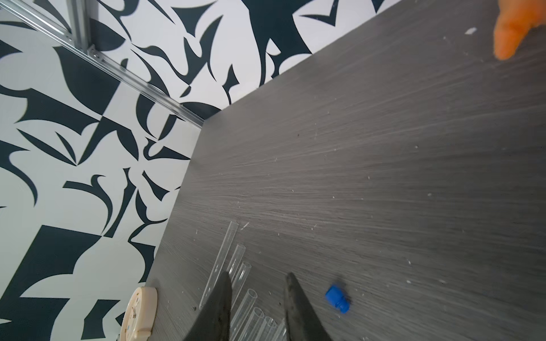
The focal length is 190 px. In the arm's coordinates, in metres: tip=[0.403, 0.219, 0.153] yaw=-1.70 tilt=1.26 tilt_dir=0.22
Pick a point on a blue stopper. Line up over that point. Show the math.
Blue stopper: pixel (334, 295)
Spot straight below the gripper: (264, 280)
Gap right in the image ≈ -0.038 m (as if seen from straight overhead; perspective puts the point's pixel right of the landing spot)
Gap up in the image ≈ 0.007 m (as if seen from straight overhead; perspective puts the point's pixel below the landing spot)
Image right, in the arm's axes = (cos(yaw), sin(yaw)) = (cos(-1.70), sin(-1.70)) = (-0.129, -0.992)
Image up, in the arm's axes = (-sin(yaw), cos(yaw)) = (0.992, -0.129)
Move = gap right × image right + gap up × image up = -0.038 × (-0.129, -0.992) + 0.007 × (0.992, -0.129) = (0.012, 0.037) m
Target = tip + move = (0.403, 0.219) + (0.012, 0.037) = (0.415, 0.256) m
Distance to move = √(0.012² + 0.037²) = 0.039 m
Lined up already (within 0.02 m)? 0.039 ≥ 0.02, so no
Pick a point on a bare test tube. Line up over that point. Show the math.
Bare test tube: pixel (232, 229)
Spot straight below the gripper: (264, 280)
Gap right in the image ≈ -0.231 m
Gap up in the image ≈ 0.127 m
Image right, in the arm's axes = (cos(yaw), sin(yaw)) = (cos(-1.70), sin(-1.70)) = (-0.129, -0.992)
Image up, in the arm's axes = (-sin(yaw), cos(yaw)) = (0.992, -0.129)
Move = gap right × image right + gap up × image up = -0.231 × (-0.129, -0.992) + 0.127 × (0.992, -0.129) = (0.156, 0.213) m
Target = tip + move = (0.403, 0.219) + (0.156, 0.213) = (0.559, 0.432) m
Distance to move = √(0.156² + 0.213²) = 0.264 m
Lined up already (within 0.02 m)? 0.264 ≥ 0.02, so no
